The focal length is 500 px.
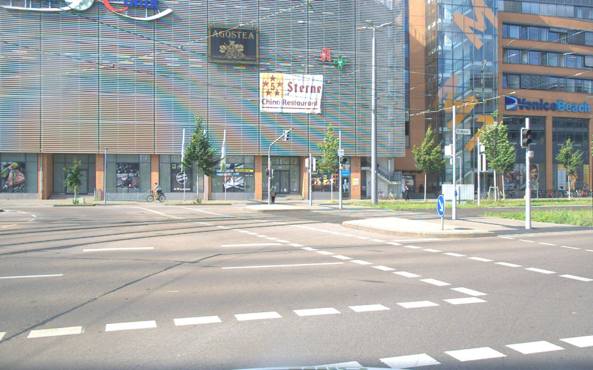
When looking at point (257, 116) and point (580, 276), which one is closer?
point (580, 276)

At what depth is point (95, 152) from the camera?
164ft

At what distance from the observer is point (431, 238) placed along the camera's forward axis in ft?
44.2

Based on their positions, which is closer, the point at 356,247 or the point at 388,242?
the point at 356,247

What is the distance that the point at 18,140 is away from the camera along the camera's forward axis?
4857 cm

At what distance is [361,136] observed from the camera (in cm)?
5546

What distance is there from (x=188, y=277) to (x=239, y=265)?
4.64ft

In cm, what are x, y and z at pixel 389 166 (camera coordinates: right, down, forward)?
(1059, -180, 5979)

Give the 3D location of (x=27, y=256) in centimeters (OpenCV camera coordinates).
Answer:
(-543, 141, 991)

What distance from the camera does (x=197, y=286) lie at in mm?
7007

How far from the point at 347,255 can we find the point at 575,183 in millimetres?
69423

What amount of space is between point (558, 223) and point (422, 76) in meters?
48.4

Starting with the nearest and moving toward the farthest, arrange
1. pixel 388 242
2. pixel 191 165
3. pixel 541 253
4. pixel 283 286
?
1. pixel 283 286
2. pixel 541 253
3. pixel 388 242
4. pixel 191 165

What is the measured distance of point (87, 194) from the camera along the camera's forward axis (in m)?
51.3

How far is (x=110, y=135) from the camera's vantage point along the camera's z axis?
50248 millimetres

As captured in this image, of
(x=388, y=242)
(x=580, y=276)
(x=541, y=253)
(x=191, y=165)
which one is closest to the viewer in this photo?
(x=580, y=276)

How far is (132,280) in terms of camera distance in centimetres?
749

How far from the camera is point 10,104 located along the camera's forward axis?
48.3 meters

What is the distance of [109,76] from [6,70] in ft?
31.4

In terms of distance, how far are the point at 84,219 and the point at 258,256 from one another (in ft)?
44.9

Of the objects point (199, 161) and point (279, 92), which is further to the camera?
point (279, 92)

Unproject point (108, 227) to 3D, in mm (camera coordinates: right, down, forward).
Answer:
(-6454, 1450, 16688)

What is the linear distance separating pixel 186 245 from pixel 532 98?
6575 centimetres
